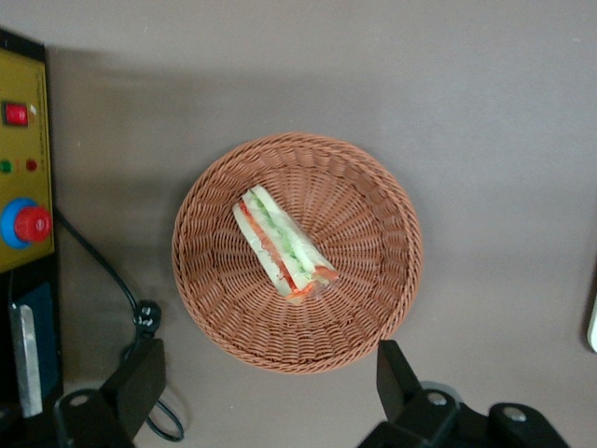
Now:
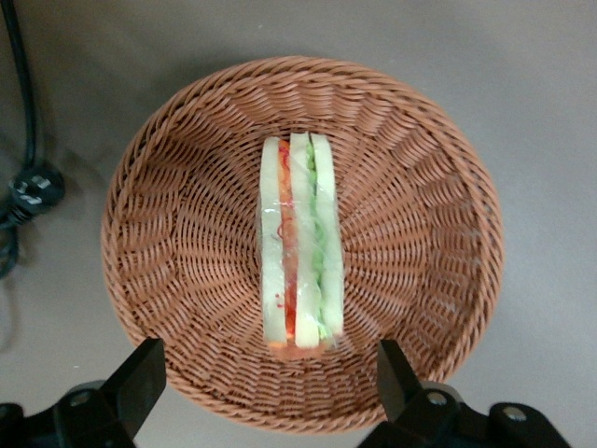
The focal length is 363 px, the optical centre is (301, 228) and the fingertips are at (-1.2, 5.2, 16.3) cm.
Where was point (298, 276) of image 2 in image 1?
[282, 260]
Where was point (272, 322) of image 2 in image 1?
[281, 287]
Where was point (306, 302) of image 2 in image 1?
[292, 268]
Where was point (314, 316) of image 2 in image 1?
[299, 271]
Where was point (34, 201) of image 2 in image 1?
[149, 322]
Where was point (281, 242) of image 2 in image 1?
[265, 250]
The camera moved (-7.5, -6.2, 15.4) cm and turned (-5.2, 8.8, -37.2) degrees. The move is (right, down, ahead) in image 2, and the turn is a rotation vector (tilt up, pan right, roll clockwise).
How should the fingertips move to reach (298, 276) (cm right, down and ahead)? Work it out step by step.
In image 1: (282, 260)
Lens distortion: small
Without the rotation = (282, 260) rotated by (5.2, -8.8, 37.2) degrees = (224, 193)
Parallax in y = 193 - 276 = -83 px
Pixels from centre = 193 - 228 = -35 px
Depth = (focal length * move down - pixels from centre * move ahead) / parallax = (363 * (-6.2) - (-35) * 15.4) / (-83) = (-2250.6 - (-539)) / (-83) = -1711.6 / (-83) = 20.6 cm
Right of the camera = (x - centre x) * depth / focal length = (298 - 301) * 20.6 / 363 = -0.2 cm
Down from the camera = (y - centre y) * depth / focal length = (276 - 228) * 20.6 / 363 = 2.7 cm
Offset = (right, down, depth) - fingertips = (-0.2, 2.7, 20.6) - (-1.2, 5.2, 16.3) = (1.0, -2.5, 4.3) cm
Between the fingers? no
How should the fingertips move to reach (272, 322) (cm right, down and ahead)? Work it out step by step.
In image 1: (281, 287)
Lens distortion: small
Without the rotation = (281, 287) rotated by (5.2, -8.8, 37.2) degrees = (206, 215)
Parallax in y = 215 - 322 = -107 px
Pixels from centre = 215 - 228 = -13 px
Depth = (focal length * move down - pixels from centre * move ahead) / parallax = (363 * (-6.2) - (-13) * 15.4) / (-107) = (-2250.6 - (-200.2)) / (-107) = -2050.4 / (-107) = 19.2 cm
Right of the camera = (x - centre x) * depth / focal length = (272 - 301) * 19.2 / 363 = -1.5 cm
Down from the camera = (y - centre y) * depth / focal length = (322 - 228) * 19.2 / 363 = 5.0 cm
Offset = (right, down, depth) - fingertips = (-1.5, 5.0, 19.2) - (-1.2, 5.2, 16.3) = (-0.3, -0.2, 2.9) cm
Between the fingers? no
